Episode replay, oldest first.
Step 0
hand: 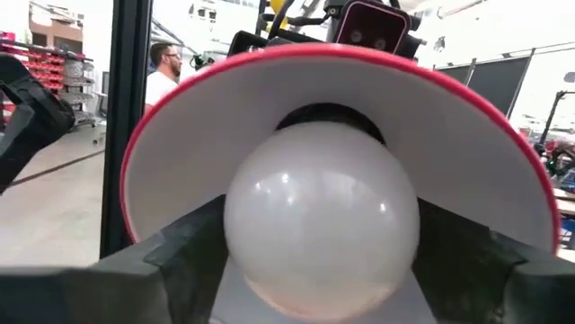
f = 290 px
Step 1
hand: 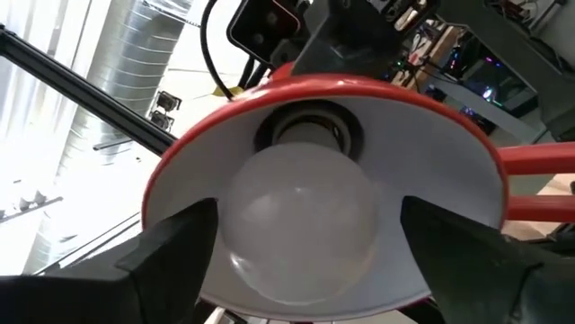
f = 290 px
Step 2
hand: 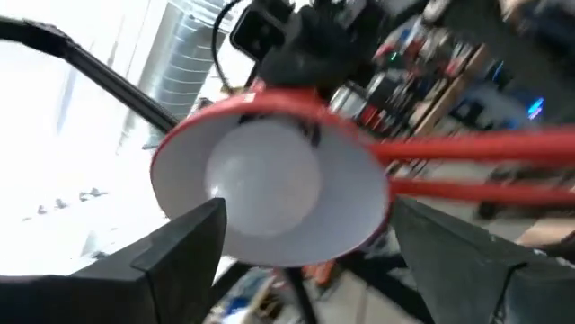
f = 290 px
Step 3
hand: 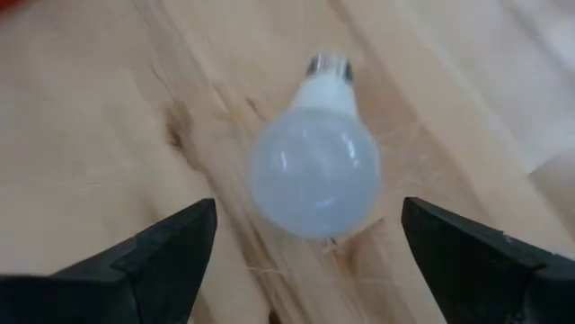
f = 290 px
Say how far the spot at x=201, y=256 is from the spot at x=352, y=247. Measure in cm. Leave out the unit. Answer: 8.0
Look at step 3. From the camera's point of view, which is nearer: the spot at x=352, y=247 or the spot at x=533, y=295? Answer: spot at x=533, y=295
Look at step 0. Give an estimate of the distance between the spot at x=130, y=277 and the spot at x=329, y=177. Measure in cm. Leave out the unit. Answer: 4.5
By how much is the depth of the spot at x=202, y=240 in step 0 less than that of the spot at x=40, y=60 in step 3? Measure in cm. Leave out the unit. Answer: 7.7
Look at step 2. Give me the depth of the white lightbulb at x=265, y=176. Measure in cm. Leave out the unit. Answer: 15.2
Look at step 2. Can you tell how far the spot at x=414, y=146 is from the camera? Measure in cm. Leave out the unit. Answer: 12.7
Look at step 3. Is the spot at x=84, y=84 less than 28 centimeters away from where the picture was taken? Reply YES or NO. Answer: YES
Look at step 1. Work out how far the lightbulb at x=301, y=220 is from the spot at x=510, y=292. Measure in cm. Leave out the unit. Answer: 5.4
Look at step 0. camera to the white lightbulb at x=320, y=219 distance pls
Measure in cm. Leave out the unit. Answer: 6.8
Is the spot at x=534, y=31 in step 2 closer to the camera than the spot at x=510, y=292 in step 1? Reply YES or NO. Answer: NO
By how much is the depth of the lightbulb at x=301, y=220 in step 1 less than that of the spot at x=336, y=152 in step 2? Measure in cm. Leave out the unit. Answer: 4.5
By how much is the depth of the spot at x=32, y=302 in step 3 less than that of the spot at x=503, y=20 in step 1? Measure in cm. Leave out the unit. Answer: 35.0
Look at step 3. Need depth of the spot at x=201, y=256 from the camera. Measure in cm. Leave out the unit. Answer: 9.0
